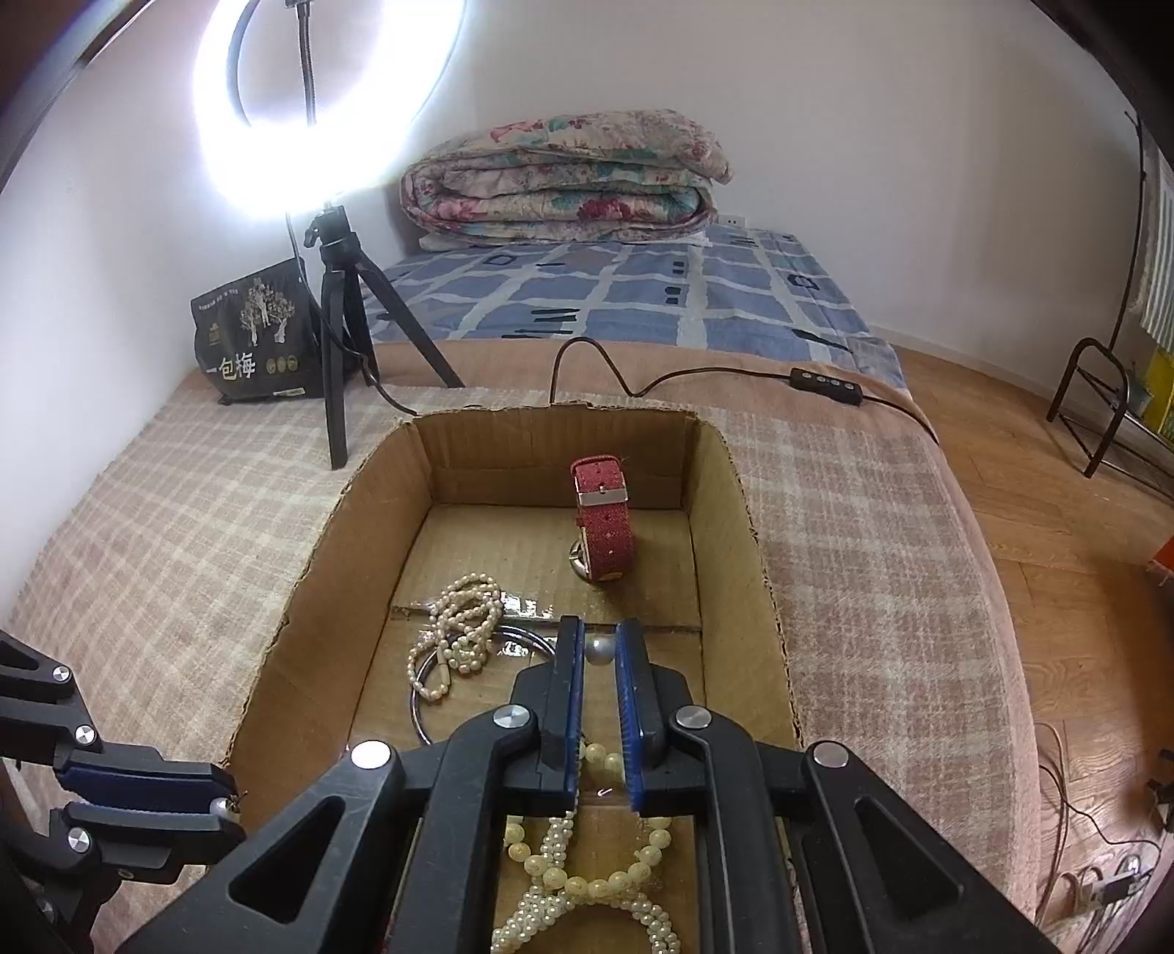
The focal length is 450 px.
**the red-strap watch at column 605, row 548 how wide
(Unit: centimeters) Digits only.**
2.1

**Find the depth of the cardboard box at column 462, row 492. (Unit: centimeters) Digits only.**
25.7

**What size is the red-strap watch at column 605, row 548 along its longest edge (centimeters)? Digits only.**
5.3

